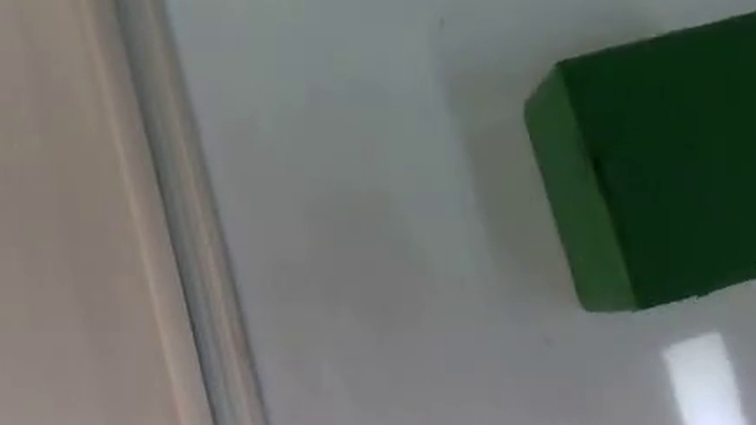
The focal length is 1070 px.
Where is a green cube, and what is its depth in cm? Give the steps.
Pixel: (695, 153)
Opposite edges: (655, 37), (728, 285)
Apparent size = √((728 - 655)² + (285 - 37)²) = 259 px
Physical size ≈ 5.0 cm
Depth = focal length · physical size / apparent size = 1070 · 5.0 / 259 = 20.7 cm
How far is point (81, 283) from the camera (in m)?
0.238
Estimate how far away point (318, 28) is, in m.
0.260
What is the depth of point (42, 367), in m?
0.232
